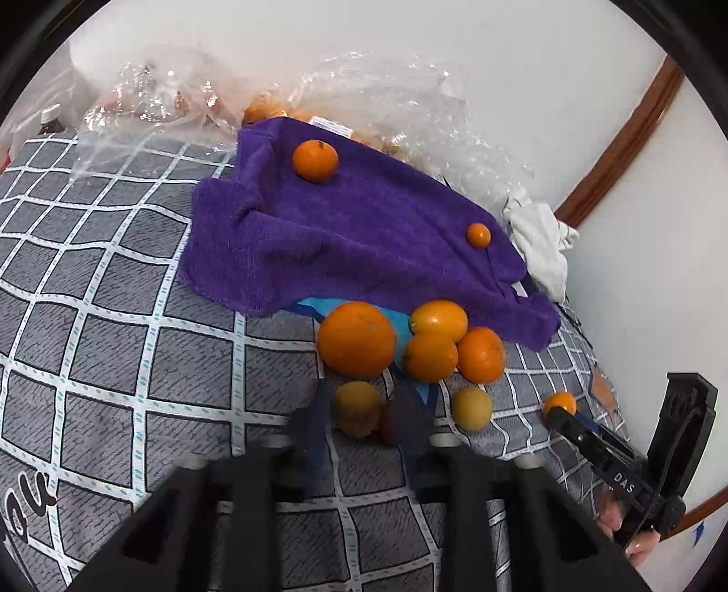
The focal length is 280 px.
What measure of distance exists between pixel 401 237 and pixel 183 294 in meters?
0.193

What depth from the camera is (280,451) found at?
69mm

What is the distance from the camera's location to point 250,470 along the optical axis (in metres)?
0.059

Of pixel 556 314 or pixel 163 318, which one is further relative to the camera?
pixel 556 314

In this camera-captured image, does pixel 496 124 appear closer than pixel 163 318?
No

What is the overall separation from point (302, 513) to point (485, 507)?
0.075 meters

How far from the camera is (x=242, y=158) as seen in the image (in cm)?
18.3

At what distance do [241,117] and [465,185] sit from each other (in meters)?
0.381

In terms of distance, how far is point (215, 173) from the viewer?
0.187m

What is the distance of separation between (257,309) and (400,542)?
13.4 cm

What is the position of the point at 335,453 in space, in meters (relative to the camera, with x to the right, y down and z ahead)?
(-0.012, 0.069, 0.110)

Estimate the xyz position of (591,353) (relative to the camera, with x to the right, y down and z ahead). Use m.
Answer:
(0.465, 0.105, 0.423)

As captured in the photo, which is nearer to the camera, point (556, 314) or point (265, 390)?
point (265, 390)

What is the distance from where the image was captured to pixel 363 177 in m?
0.303

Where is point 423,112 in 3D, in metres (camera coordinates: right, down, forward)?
(0.097, -0.300, 0.380)

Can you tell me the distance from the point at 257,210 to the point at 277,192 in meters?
0.085

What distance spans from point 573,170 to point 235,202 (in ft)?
2.550

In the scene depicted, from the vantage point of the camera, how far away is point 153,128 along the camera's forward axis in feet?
0.555

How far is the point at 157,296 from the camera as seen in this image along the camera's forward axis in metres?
0.111

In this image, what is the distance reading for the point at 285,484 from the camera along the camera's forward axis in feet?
0.199

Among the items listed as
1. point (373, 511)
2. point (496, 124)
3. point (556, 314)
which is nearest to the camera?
point (373, 511)

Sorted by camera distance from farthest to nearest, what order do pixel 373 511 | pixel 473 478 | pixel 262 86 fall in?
pixel 262 86, pixel 373 511, pixel 473 478

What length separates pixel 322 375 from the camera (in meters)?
0.133
